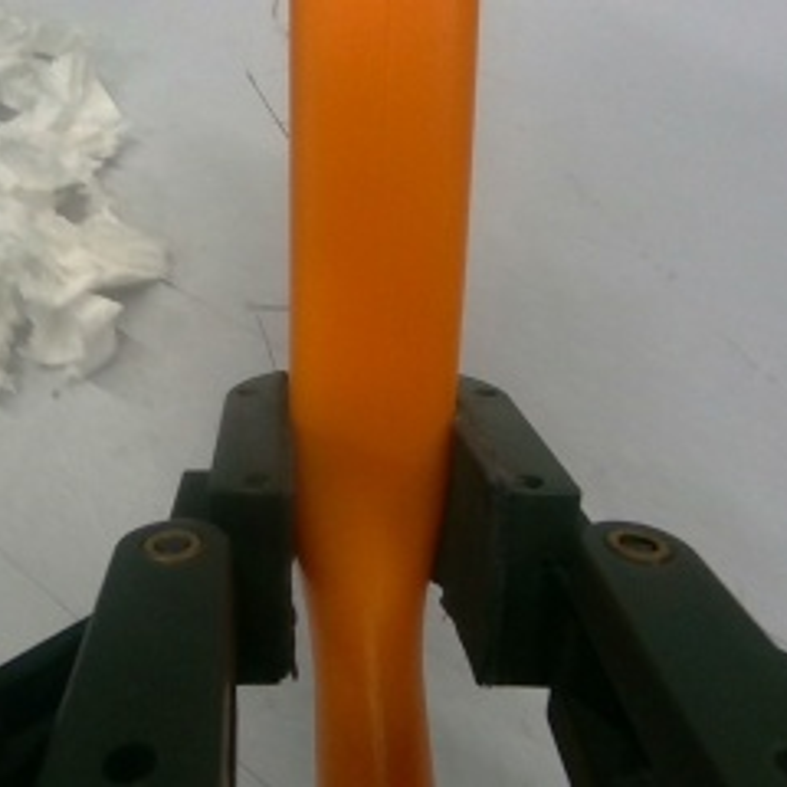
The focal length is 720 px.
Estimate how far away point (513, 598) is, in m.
0.08
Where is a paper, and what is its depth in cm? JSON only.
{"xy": [1, 250], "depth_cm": 23.5}
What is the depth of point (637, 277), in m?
0.19
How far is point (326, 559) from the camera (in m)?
0.09
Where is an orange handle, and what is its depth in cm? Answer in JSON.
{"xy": [382, 50], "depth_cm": 7.8}
